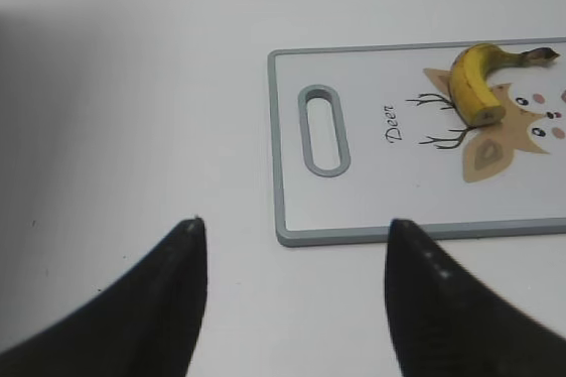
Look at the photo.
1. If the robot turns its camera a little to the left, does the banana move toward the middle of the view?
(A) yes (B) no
(B) no
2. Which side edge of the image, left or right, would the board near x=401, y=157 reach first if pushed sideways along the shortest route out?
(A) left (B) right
(B) right
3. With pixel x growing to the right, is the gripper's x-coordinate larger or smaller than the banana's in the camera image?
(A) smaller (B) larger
(A) smaller
